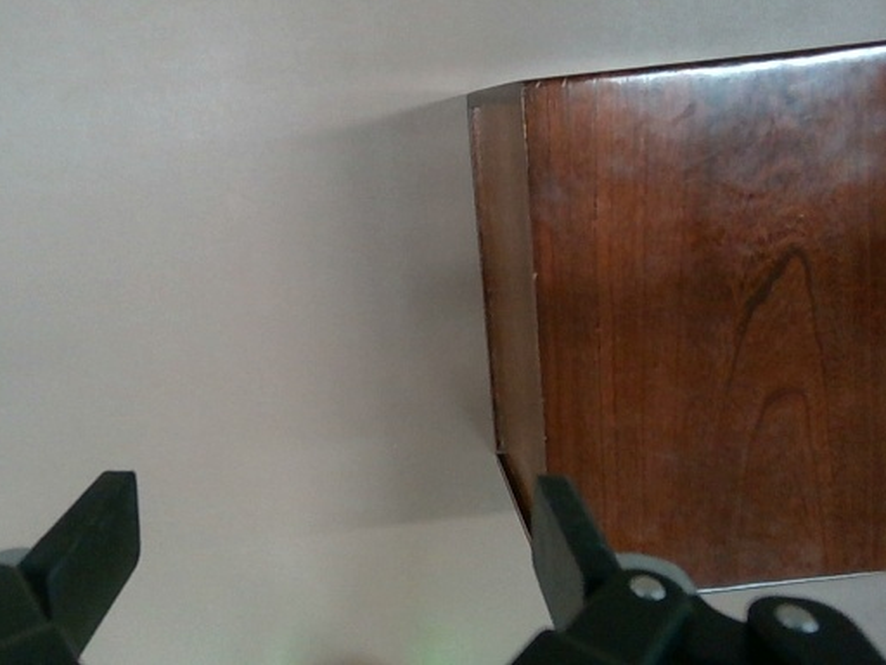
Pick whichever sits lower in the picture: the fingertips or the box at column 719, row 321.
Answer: the fingertips
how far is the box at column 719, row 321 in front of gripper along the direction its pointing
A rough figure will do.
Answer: 24 centimeters
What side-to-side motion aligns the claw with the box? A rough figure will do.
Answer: 22 centimeters right
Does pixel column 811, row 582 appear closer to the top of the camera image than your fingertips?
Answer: no
